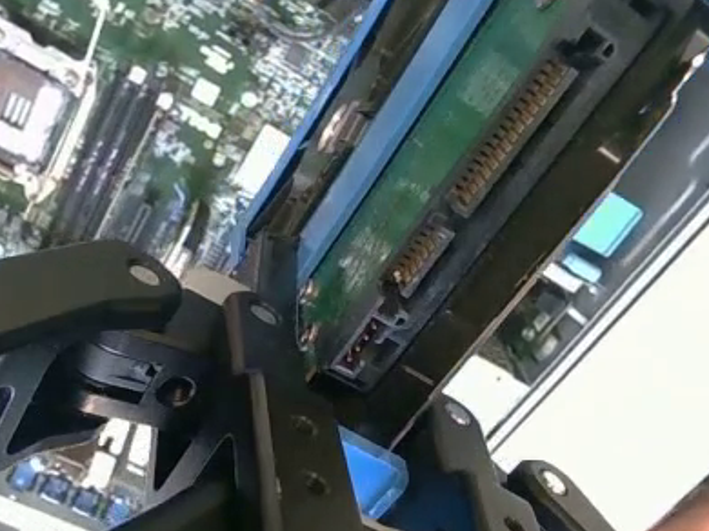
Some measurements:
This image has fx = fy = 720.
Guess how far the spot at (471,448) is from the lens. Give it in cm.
About 12.0cm from the camera.

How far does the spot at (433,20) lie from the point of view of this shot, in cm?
About 15.5cm from the camera.

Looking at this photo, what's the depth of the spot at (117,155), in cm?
45.1cm from the camera.

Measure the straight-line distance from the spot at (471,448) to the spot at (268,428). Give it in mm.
About 46mm.

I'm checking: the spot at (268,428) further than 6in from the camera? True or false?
False.

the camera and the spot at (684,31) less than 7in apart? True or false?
True.

